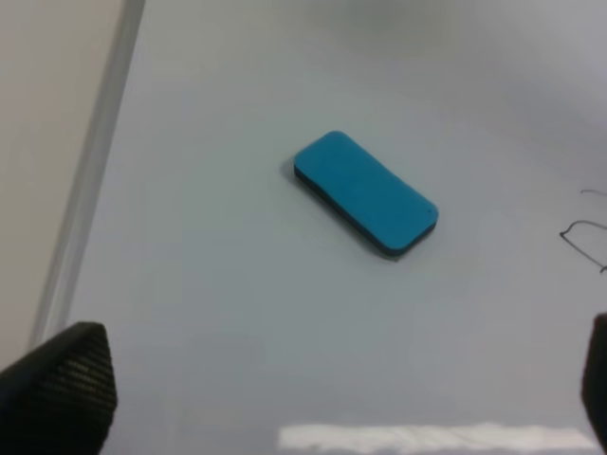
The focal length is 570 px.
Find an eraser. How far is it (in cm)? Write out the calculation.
Position in the image: (364, 192)
Edges: (310, 145), (421, 240)
Size in pixels = sqrt((421 - 310)**2 + (240 - 145)**2) = 146 px
True size ~ 10.5 cm
Depth = focal length * true size / size in pixels = 570 * 10.5 / 146 = 41.0 cm
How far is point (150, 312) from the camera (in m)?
0.357
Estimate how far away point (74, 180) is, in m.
0.409
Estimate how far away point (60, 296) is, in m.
0.363
